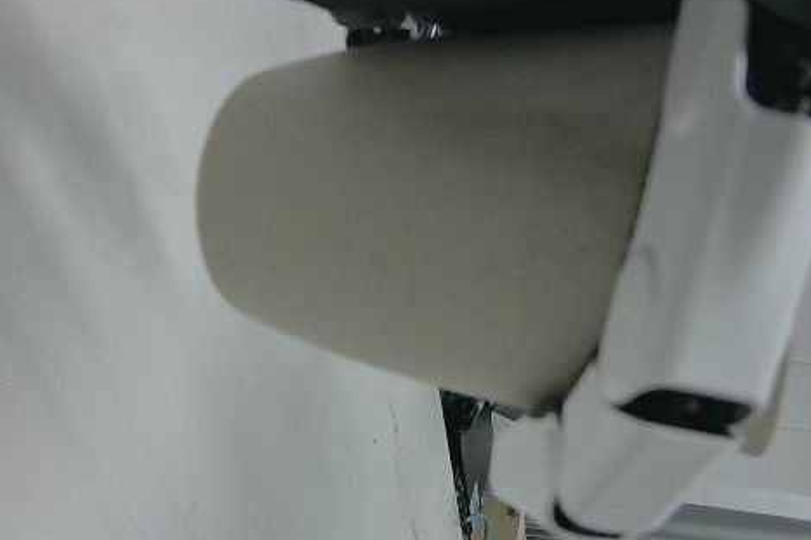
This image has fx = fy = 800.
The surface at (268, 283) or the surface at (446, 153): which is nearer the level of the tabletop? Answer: The surface at (268, 283)
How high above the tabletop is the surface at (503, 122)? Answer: 0.195 metres
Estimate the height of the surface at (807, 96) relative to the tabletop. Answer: 0.229 metres
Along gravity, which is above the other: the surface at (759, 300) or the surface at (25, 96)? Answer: The surface at (759, 300)
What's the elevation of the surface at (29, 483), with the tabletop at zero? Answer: 0.000 metres
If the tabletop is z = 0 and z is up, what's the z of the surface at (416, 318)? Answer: 0.183 metres
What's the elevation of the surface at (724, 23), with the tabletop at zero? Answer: 0.221 metres
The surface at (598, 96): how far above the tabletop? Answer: 0.208 metres
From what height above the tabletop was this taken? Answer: 0.216 metres
